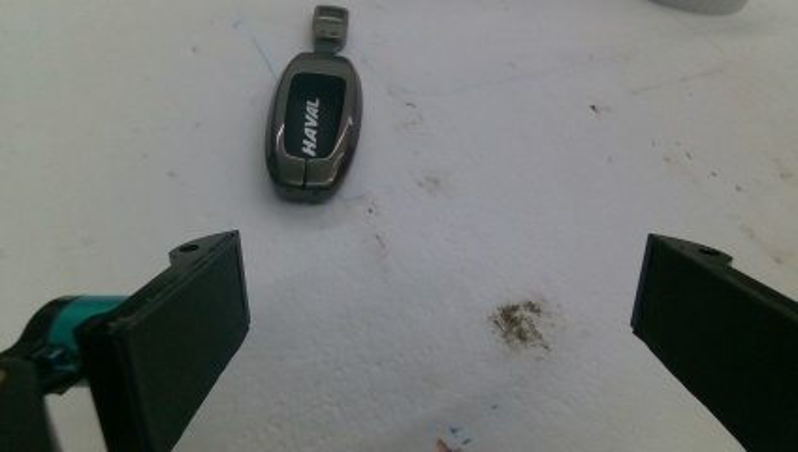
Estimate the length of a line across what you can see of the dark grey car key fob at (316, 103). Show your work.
Actual size ~ 3.9 cm
Endpoints: (276, 94), (360, 113)
Apparent size = sqrt((360 - 276)**2 + (113 - 94)**2) = 86 px
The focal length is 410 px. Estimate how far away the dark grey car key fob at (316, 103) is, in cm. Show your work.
Depth = focal length * actual size / apparent size = 410 * 3.9 / 86 = 18.6 cm
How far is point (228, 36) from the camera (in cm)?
23.2
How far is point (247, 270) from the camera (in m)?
0.153
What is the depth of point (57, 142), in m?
0.173
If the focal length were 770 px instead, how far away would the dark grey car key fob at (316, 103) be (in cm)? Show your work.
Depth = focal length * actual size / apparent size = 770 * 3.9 / 86 = 34.9 cm
